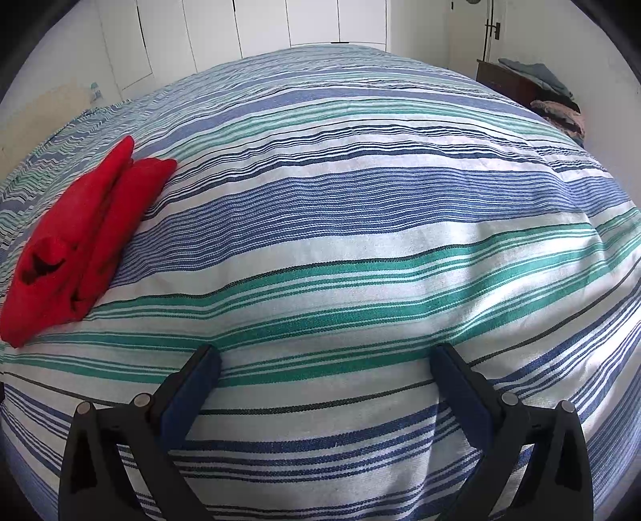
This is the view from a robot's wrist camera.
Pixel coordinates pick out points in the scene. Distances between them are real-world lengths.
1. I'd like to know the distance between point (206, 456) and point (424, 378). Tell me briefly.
Roughly 8.3 cm.
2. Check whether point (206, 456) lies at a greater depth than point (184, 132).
no
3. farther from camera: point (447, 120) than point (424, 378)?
yes
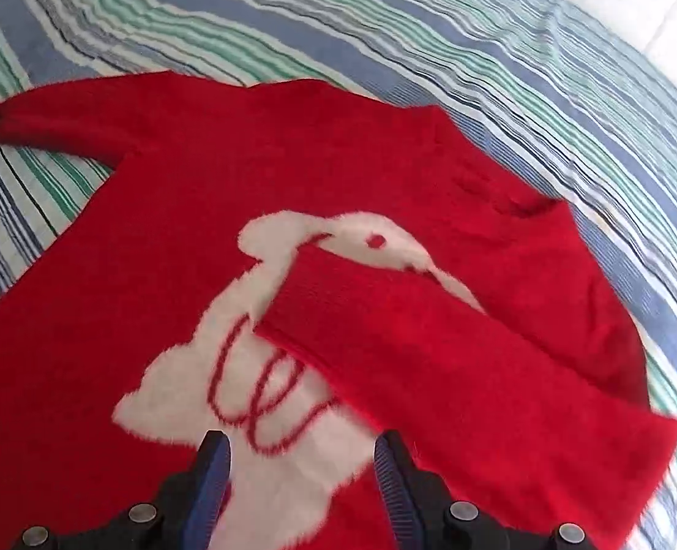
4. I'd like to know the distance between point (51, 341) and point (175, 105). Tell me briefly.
Roughly 19.8 cm.
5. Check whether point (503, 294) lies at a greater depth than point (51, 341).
yes
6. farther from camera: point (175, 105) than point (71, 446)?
yes
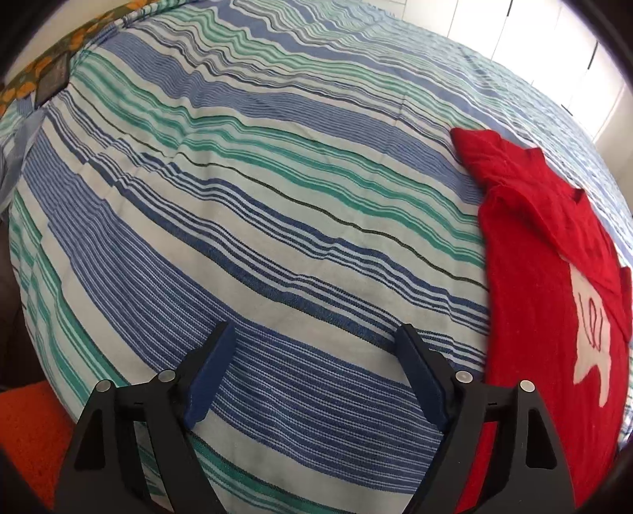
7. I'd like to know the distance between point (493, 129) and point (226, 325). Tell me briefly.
Roughly 38.0 cm.
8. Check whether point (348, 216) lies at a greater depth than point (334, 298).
yes
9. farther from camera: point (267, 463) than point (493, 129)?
no
